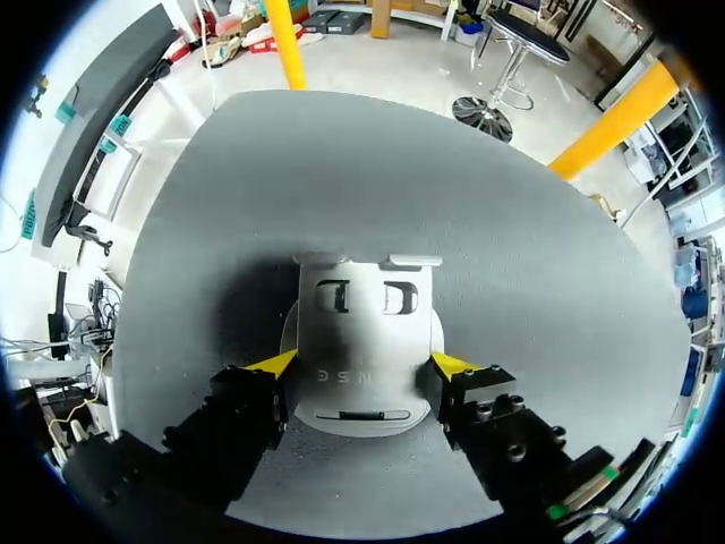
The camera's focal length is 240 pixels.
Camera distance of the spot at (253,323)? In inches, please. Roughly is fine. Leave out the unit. 5
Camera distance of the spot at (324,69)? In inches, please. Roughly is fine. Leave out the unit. 43
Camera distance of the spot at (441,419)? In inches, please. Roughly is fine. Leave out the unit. 3
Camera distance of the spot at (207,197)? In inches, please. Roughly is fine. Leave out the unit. 5
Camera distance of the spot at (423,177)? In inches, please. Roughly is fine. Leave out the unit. 5
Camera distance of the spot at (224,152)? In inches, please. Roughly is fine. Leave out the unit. 5
